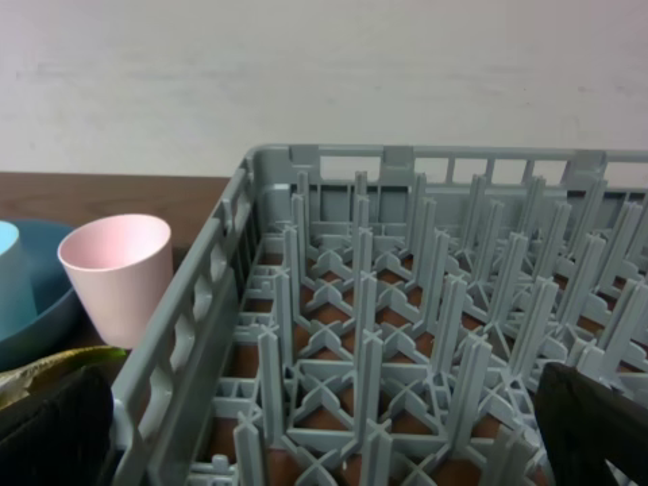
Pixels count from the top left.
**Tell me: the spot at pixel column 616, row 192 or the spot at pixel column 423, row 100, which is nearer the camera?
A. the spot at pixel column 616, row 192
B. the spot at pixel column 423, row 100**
A

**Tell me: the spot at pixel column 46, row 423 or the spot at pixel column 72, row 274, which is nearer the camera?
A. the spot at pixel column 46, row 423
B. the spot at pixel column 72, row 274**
A

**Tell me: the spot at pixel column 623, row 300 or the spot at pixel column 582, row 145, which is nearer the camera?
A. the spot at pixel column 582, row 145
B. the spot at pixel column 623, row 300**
B

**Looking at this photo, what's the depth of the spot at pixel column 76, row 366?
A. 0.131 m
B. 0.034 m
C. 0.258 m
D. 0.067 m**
C

